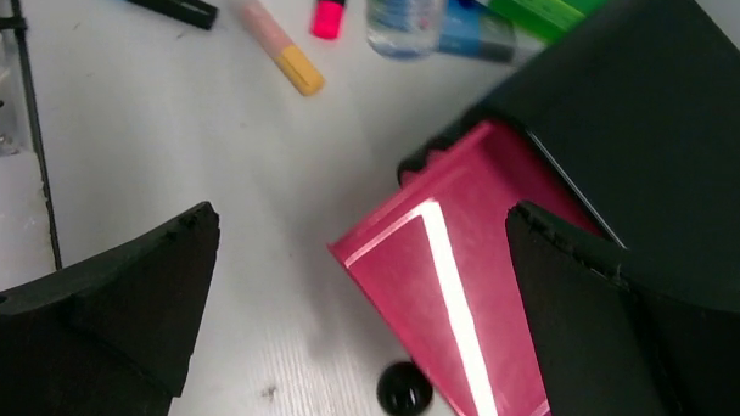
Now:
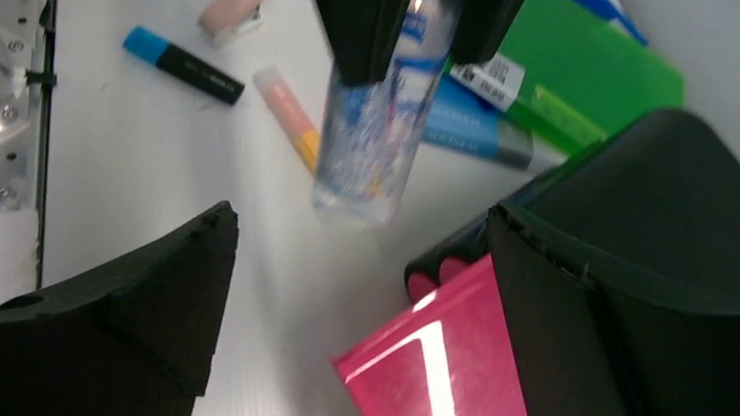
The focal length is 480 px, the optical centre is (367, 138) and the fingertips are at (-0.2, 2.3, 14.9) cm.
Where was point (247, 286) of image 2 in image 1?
[249, 197]
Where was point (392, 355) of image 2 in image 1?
[388, 238]
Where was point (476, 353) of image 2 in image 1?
[465, 230]
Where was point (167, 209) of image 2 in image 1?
[162, 135]
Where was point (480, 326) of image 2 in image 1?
[467, 207]
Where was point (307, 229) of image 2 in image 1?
[299, 140]
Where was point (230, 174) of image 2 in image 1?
[217, 97]
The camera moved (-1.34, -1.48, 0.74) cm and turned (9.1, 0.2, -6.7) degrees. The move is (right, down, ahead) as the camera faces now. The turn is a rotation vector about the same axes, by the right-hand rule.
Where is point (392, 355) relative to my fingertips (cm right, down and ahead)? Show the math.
Match in image 1: (388, 238)
Lens distortion: small
With the camera's turn undone = (388, 238) rotated by (-9.1, -0.2, 6.7) degrees = (370, 323)
Shift in y = 323 - 355 = -32 px
Pixels from centre = 323 - 138 = 185 px
Depth = (focal length * move down - pixels from centre * move ahead) / shift = (480 * (-1.48) - 185 * 0.74) / (-32) = (-710.4 - 136.9) / (-32) = -847.3 / (-32) = 26.5 cm
Right of the camera = (x - centre x) * depth / focal length = (392 - 367) * 26.5 / 480 = 1.4 cm
Down from the camera = (y - centre y) * depth / focal length = (355 - 138) * 26.5 / 480 = 12.0 cm
From the fingertips = (right, down, depth) - fingertips = (1.4, 12.0, 26.5) - (-0.2, 2.3, 14.9) = (1.6, 9.7, 11.6) cm
Between the fingers? no
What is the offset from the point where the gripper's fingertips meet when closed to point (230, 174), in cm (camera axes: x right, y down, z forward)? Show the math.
Match in image 1: (217, 97)
Lens distortion: small
With the camera's turn undone = (217, 97) rotated by (-9.1, -0.2, 6.7) degrees = (217, 156)
Shift in y = 156 - 174 = -18 px
Pixels from centre = 156 - 138 = 18 px
Depth = (focal length * move down - pixels from centre * move ahead) / shift = (480 * (-1.48) - 18 * 0.74) / (-18) = (-710.4 - 13.32) / (-18) = -723.72 / (-18) = 40.2 cm
Right of the camera = (x - centre x) * depth / focal length = (230 - 367) * 40.2 / 480 = -11.5 cm
Down from the camera = (y - centre y) * depth / focal length = (174 - 138) * 40.2 / 480 = 3.0 cm
From the fingertips = (right, down, depth) - fingertips = (-11.5, 3.0, 40.2) - (-0.2, 2.3, 14.9) = (-11.3, 0.7, 25.3) cm
Between the fingers? no
